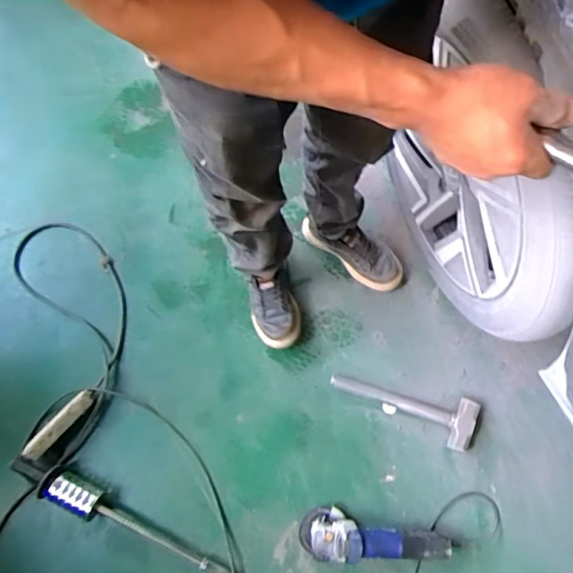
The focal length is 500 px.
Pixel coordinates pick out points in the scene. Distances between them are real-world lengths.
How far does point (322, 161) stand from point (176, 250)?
1.647 ft

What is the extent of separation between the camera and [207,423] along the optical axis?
3.569 feet

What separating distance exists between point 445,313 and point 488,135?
2.789ft

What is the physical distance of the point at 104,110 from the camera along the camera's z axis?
4.502 feet

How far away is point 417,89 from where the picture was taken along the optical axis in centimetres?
34.6

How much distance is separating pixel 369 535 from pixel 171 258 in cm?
76.6

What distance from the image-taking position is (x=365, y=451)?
1.07 metres

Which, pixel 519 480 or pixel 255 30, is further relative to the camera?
pixel 519 480

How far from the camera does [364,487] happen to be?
1.05 meters

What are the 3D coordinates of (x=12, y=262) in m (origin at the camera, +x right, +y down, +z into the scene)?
(-0.661, -0.057, 1.211)

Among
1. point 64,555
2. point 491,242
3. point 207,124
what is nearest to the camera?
point 207,124

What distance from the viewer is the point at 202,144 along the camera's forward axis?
0.58m

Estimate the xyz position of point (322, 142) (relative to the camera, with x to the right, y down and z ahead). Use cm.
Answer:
(6.1, -24.1, 83.6)

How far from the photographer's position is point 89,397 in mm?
1068

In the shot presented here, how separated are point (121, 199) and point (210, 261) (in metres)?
0.28

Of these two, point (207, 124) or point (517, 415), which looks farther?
point (517, 415)

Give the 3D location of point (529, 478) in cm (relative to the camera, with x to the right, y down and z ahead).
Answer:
(50.8, 40.1, 101.7)

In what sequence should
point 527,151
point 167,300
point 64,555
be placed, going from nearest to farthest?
point 527,151 < point 64,555 < point 167,300

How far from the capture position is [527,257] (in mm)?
712

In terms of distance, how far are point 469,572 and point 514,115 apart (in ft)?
3.16

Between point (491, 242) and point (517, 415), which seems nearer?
point (491, 242)

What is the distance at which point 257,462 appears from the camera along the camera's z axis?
1.07 metres

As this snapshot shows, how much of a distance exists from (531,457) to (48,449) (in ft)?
3.33
